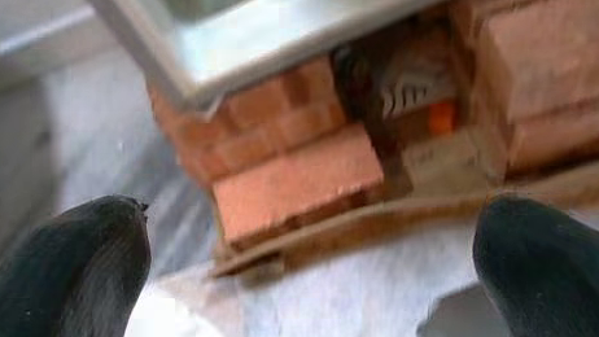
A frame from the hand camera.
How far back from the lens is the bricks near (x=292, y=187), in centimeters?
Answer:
64.0 centimeters
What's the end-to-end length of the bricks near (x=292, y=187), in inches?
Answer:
8.0 inches
